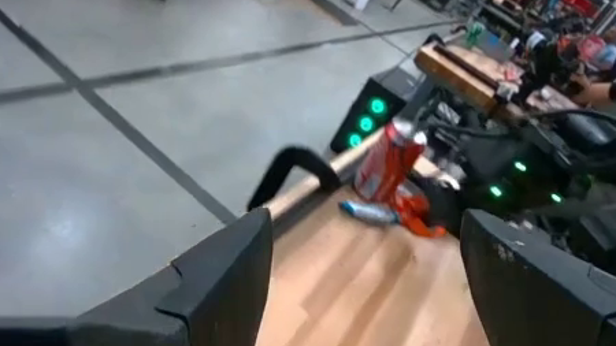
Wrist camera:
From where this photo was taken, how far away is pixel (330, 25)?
around 4331 millimetres
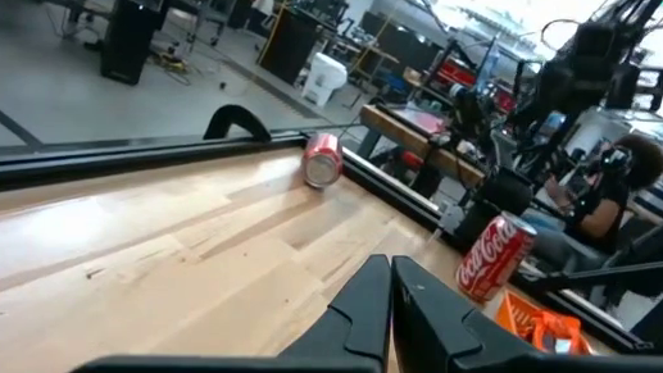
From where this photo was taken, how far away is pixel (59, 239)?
around 322 millimetres
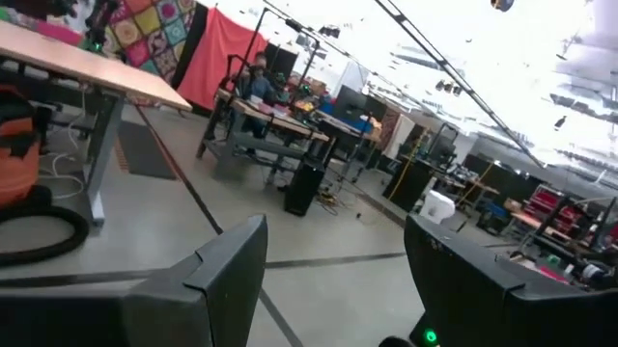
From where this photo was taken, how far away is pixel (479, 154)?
around 5244 millimetres
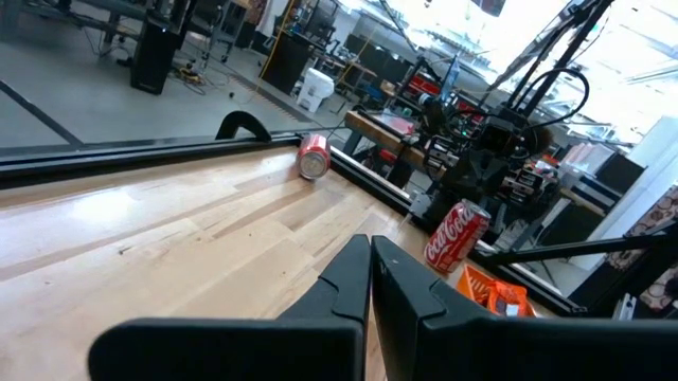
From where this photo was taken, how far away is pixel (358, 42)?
around 5176 millimetres
